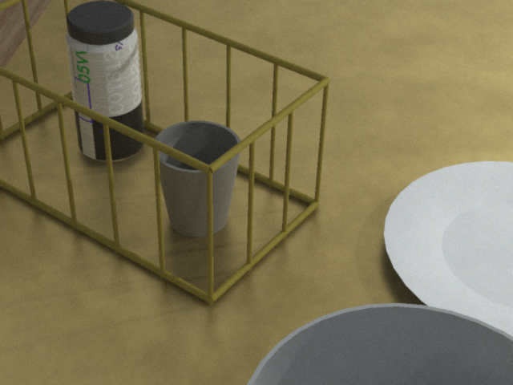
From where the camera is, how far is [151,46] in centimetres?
105.8

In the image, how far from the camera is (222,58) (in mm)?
1040

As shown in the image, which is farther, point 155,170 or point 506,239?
point 506,239

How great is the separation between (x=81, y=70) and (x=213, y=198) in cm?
17.3

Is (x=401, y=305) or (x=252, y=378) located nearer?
(x=252, y=378)

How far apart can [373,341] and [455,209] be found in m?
0.27

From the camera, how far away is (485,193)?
0.84 metres

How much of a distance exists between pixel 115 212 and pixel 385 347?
26.8 cm

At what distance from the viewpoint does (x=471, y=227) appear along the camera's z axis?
810 millimetres

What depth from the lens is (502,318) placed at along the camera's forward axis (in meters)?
0.71

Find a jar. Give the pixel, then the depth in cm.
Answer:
[105,75], 81.4 cm

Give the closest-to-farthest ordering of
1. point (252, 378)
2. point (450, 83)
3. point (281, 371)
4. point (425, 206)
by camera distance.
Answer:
point (252, 378)
point (281, 371)
point (425, 206)
point (450, 83)

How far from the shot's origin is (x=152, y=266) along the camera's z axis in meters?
0.76

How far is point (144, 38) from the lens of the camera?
861 mm

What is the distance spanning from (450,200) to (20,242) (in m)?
0.39

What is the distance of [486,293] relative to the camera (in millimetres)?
745

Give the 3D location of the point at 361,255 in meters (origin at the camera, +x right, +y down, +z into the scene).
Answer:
(0.090, 0.054, 0.785)

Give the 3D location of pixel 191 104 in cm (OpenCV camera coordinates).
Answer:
(-6.8, -9.3, 96.3)
